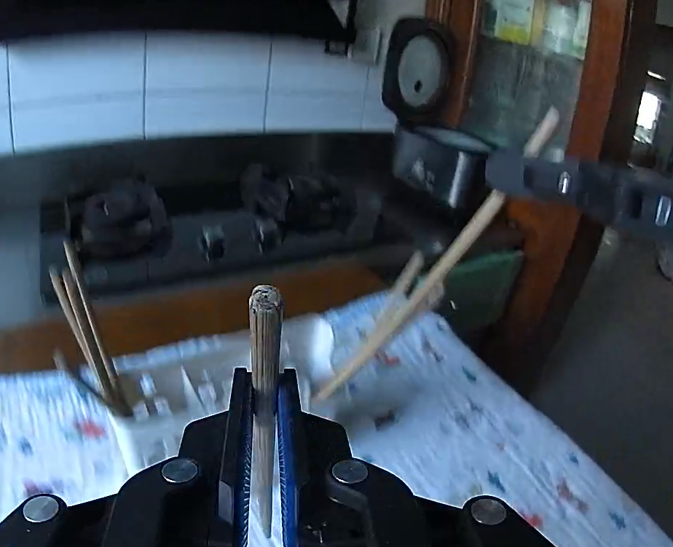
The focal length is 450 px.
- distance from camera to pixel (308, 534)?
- 2.8 inches
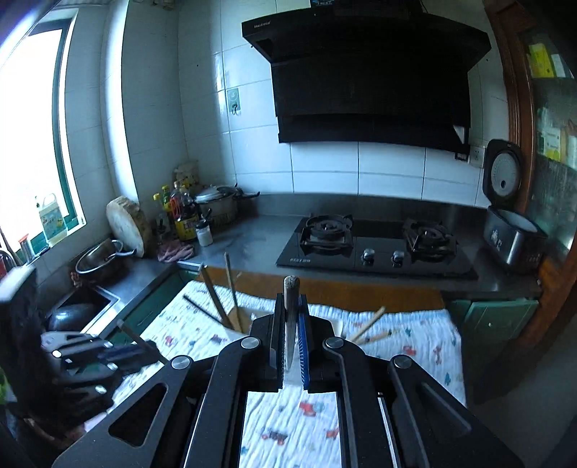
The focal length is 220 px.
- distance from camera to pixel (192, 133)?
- 43.9 inches
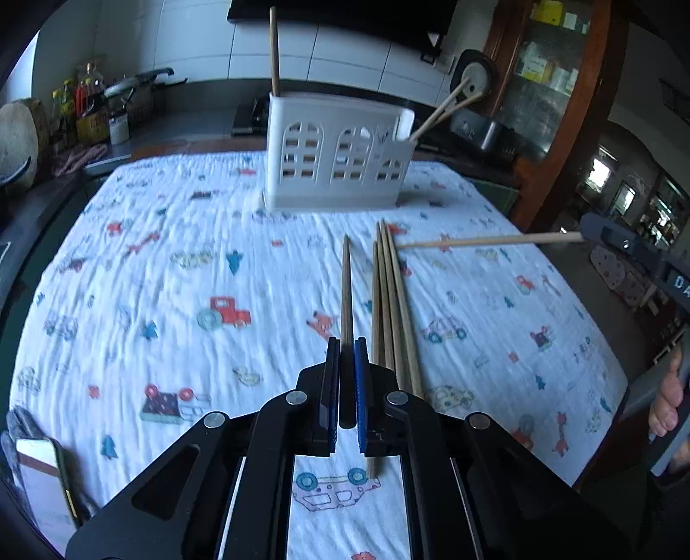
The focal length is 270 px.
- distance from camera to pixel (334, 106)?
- 9.5 inches
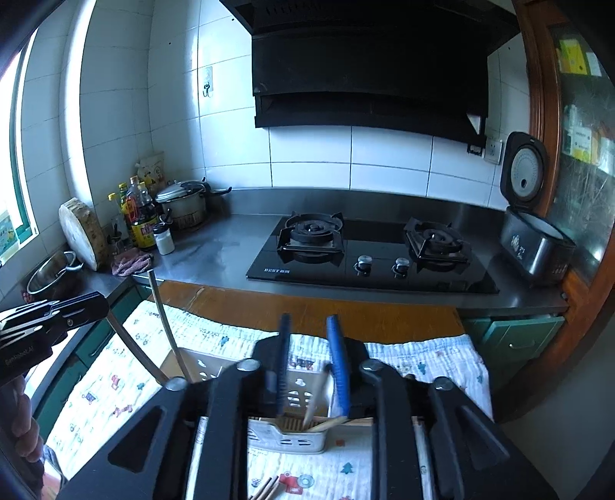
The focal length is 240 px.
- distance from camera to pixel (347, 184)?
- 36.2 inches
